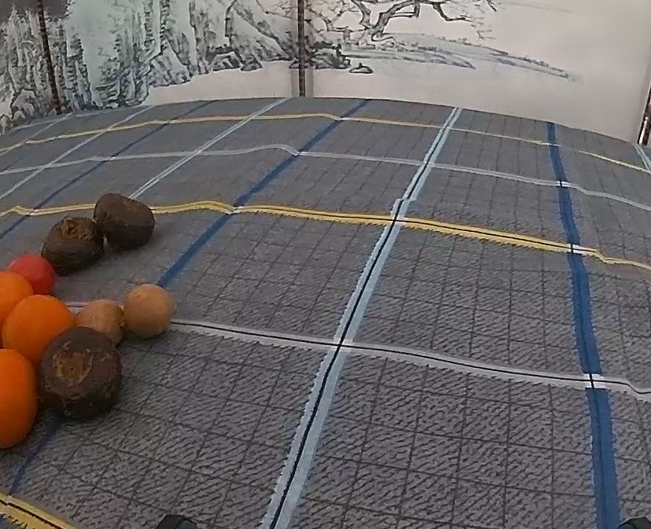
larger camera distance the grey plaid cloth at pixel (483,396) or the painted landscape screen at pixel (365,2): painted landscape screen
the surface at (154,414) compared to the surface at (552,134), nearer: surface at (154,414)
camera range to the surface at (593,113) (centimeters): 57
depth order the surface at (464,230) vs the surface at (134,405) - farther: surface at (464,230)
